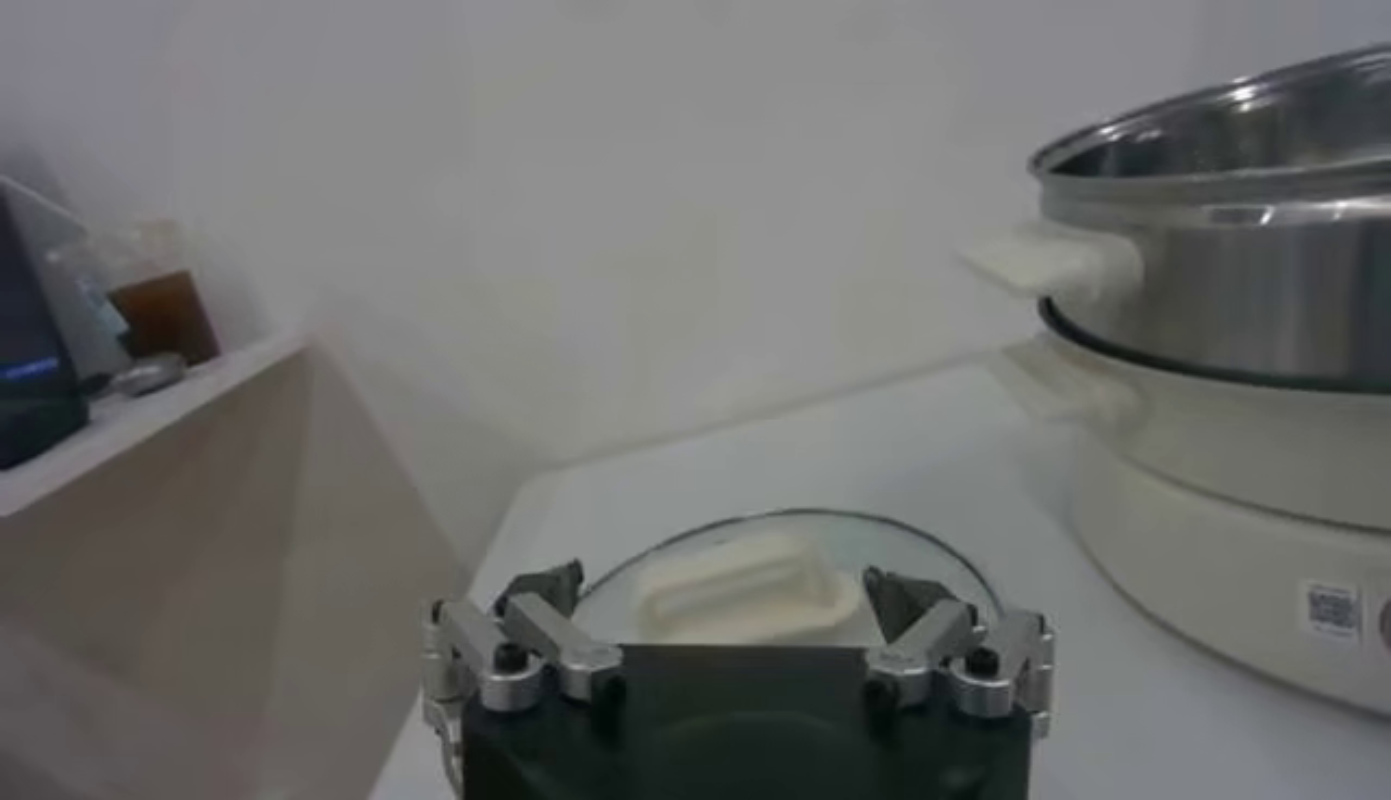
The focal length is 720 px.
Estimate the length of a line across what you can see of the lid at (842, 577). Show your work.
Actual size ≈ 24.9 cm
Edge pixels: (603, 577), (983, 577)
Size in pixels = 983 - 603 = 380 px
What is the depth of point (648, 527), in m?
0.566
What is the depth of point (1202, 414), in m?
0.262
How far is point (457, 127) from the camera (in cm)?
61.5
